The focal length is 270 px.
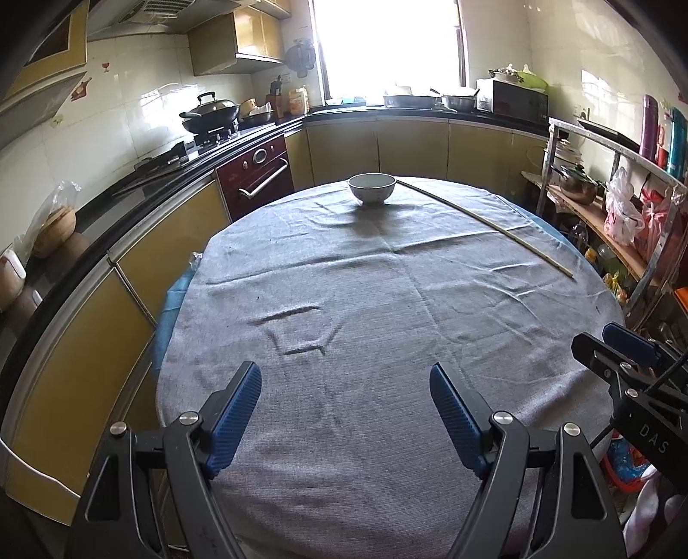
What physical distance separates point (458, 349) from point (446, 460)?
5.42 inches

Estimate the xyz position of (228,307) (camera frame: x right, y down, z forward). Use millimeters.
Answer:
(-185, 19, 395)

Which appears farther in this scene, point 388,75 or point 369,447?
point 388,75

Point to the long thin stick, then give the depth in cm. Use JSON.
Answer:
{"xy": [486, 221], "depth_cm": 51.3}

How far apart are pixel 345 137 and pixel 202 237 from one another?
1.13 metres

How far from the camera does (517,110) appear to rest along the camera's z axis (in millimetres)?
1106

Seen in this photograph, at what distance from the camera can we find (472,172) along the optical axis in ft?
4.42

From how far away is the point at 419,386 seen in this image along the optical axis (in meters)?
0.27

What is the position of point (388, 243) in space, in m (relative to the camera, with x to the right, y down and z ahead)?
(0.082, -0.096, 0.479)

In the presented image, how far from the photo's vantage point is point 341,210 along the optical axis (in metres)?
0.60

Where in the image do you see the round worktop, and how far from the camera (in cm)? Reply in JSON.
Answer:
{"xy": [388, 301], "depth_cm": 37.1}

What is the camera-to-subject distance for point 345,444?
0.23m

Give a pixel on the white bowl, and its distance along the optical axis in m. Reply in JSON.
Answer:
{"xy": [372, 188], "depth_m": 0.554}

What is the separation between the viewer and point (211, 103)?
2.890 ft

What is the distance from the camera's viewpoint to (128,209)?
0.41 m

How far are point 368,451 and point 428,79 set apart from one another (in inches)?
89.92

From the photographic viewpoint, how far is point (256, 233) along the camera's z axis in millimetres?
568

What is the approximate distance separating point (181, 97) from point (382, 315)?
1571mm

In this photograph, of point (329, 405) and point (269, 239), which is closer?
point (329, 405)

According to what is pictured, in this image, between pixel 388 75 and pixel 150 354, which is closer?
pixel 150 354
